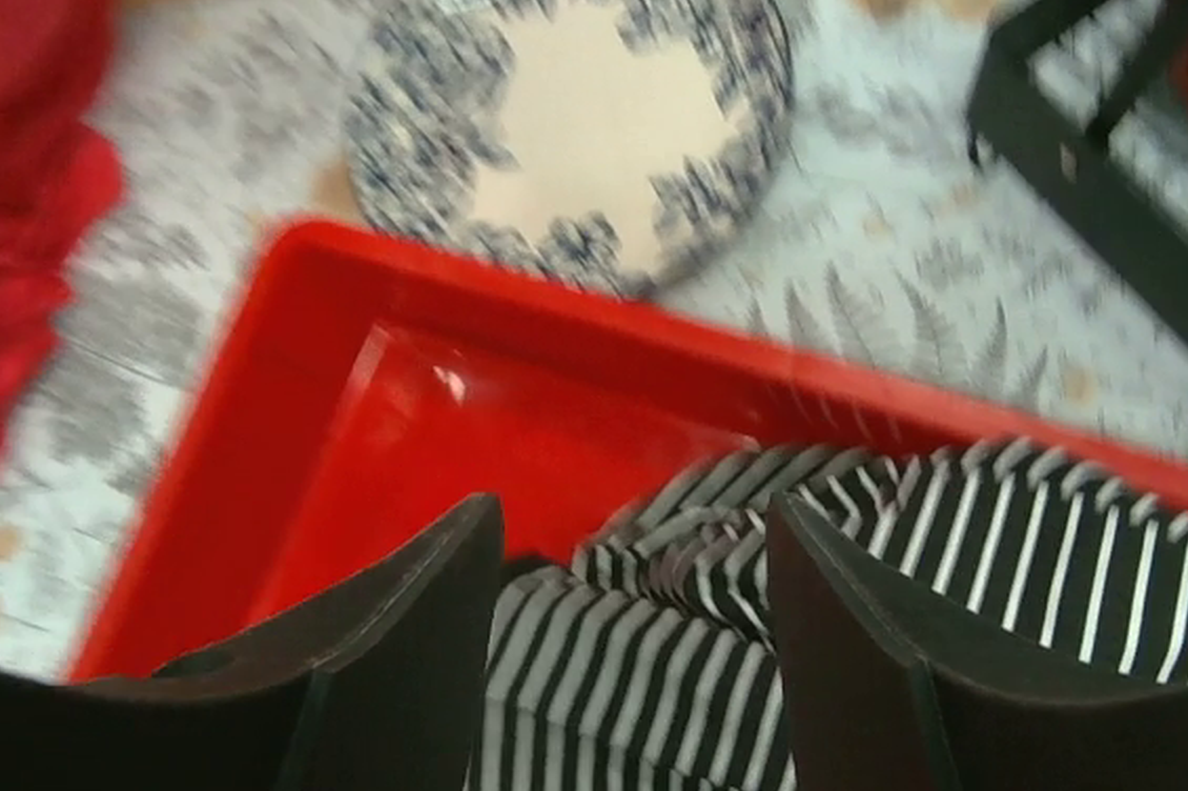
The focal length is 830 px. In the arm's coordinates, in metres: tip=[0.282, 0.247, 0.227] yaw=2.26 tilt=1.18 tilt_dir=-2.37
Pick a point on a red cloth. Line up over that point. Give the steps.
Red cloth: at (43, 177)
Spot straight below the gripper: (704, 572)
Gap right in the picture ≈ -0.357 m
Gap up in the picture ≈ 0.218 m
Picture right, in the arm's axes = (cos(yaw), sin(yaw)) = (cos(2.26), sin(2.26)) = (-0.636, 0.772)
Picture up, in the arm's axes = (-sin(yaw), cos(yaw)) = (-0.772, -0.636)
Move = gap right × picture right + gap up × picture up = -0.357 × (-0.636, 0.772) + 0.218 × (-0.772, -0.636) = (0.059, -0.414) m
Goal = tip + move = (0.282, 0.247) + (0.059, -0.414) = (0.341, -0.167) m
Length of the move = √(0.059² + (-0.414)²) = 0.418 m
Lined up before moving (within 0.02 m)? 0.418 ≥ 0.02, so no
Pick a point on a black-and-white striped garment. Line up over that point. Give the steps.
Black-and-white striped garment: at (631, 737)
Spot straight below the gripper: (704, 572)
Gap right in the picture ≈ -0.021 m
Gap up in the picture ≈ -0.046 m
Picture right, in the arm's axes = (cos(yaw), sin(yaw)) = (cos(2.26), sin(2.26)) = (-0.636, 0.772)
Picture up, in the arm's axes = (-sin(yaw), cos(yaw)) = (-0.772, -0.636)
Move = gap right × picture right + gap up × picture up = -0.021 × (-0.636, 0.772) + (-0.046) × (-0.772, -0.636) = (0.049, 0.013) m
Goal = tip + move = (0.282, 0.247) + (0.049, 0.013) = (0.331, 0.260) m
Length of the move = √(0.049² + 0.013²) = 0.051 m
Lined up before moving (within 0.02 m)? 0.051 ≥ 0.02, so no
